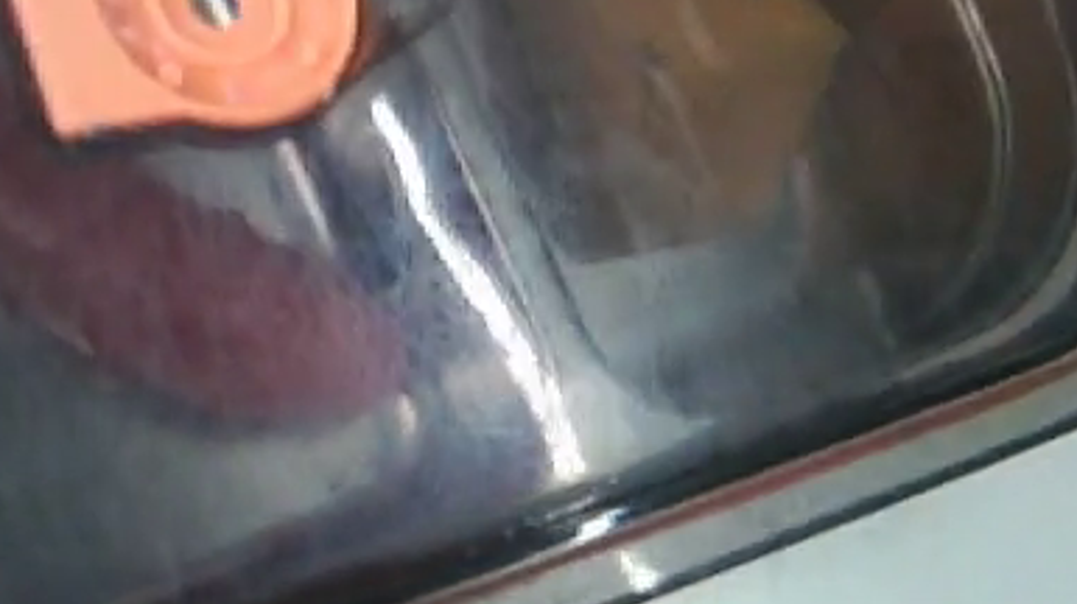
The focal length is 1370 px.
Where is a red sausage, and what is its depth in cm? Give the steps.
Pixel: (239, 325)
Opposite edges: (30, 319), (127, 162)
Size in pixels = √((127 - 30)² + (319 - 162)²) = 185 px
Actual size ≈ 2.8 cm
Distance = focal length · actual size / size in pixels = 1370 · 2.8 / 185 = 20.7 cm
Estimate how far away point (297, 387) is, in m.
0.216
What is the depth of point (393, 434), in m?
0.220
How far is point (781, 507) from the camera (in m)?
0.175
